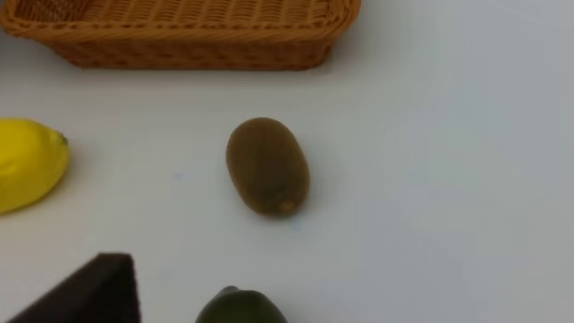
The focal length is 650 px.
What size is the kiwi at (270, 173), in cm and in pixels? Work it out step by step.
True size ≈ 7.5 cm
Opposite edges: (245, 121), (291, 215)
Size in pixels = sqrt((291 - 245)^2 + (215 - 121)^2) = 105 px
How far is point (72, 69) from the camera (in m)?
0.55
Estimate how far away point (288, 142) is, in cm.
43.8
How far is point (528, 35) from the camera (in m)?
0.57
